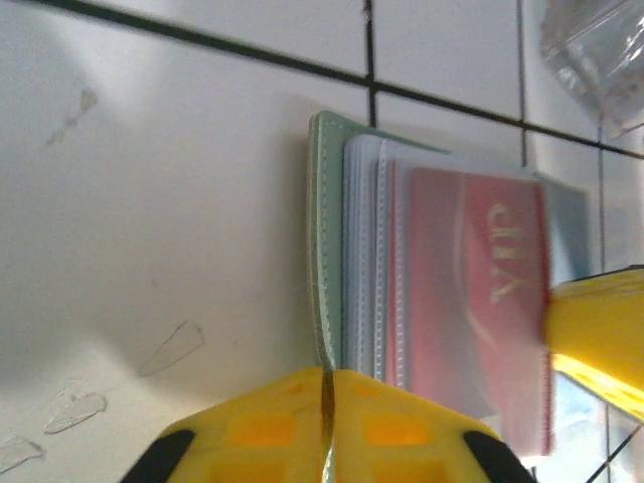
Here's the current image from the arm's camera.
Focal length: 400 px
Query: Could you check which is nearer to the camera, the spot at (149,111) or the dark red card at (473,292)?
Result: the spot at (149,111)
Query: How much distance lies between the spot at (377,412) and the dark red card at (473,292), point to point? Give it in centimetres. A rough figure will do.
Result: 6 cm
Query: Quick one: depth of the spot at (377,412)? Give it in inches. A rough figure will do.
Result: 3 in
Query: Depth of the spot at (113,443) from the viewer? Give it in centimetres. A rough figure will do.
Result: 8 cm
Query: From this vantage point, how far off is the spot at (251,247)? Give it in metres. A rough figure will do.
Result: 0.10 m
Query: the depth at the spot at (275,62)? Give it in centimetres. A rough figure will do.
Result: 10 cm
